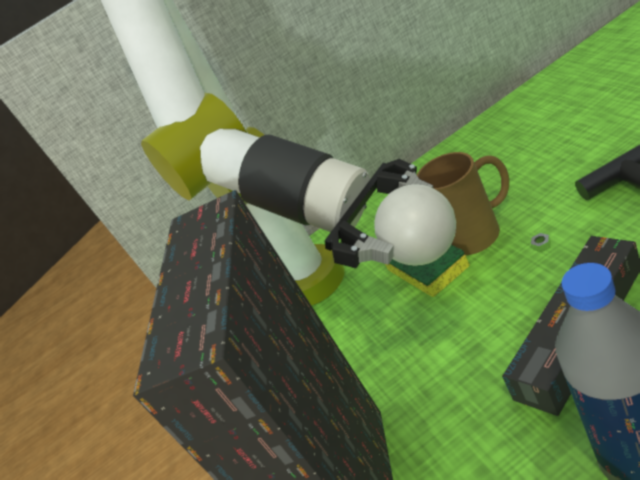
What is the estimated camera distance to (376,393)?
70.1 centimetres

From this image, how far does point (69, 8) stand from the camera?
0.771 meters

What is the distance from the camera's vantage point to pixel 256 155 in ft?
1.868

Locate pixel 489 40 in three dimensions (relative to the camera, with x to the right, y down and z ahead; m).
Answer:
(0.263, -0.309, 1.021)

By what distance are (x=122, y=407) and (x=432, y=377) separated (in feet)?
6.574

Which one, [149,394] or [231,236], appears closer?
[149,394]

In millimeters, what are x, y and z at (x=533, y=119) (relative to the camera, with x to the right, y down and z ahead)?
(311, -176, 960)

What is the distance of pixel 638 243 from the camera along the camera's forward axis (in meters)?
0.695

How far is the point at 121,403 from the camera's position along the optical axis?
8.060 feet

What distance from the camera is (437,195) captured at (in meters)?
0.526

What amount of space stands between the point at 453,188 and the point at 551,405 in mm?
267

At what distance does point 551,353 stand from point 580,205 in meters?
0.255

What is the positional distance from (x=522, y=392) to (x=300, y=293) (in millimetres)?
221

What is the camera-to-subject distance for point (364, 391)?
2.125 feet

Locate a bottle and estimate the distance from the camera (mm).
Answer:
(603, 367), 429 mm

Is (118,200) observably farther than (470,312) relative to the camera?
Yes

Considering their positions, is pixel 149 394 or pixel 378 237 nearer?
pixel 149 394

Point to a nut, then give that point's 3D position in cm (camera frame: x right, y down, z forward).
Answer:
[538,244], at (24.7, 0.5, 74.5)

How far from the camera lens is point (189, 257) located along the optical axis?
469 mm
